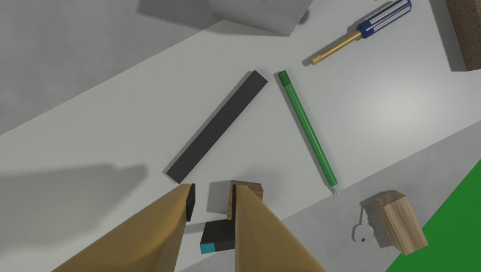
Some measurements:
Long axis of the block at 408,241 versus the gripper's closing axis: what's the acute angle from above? ~62 deg
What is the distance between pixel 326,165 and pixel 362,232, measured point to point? ~3.4 inches
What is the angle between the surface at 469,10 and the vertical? ~0 deg
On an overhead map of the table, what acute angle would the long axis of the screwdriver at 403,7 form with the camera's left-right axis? ~32 deg
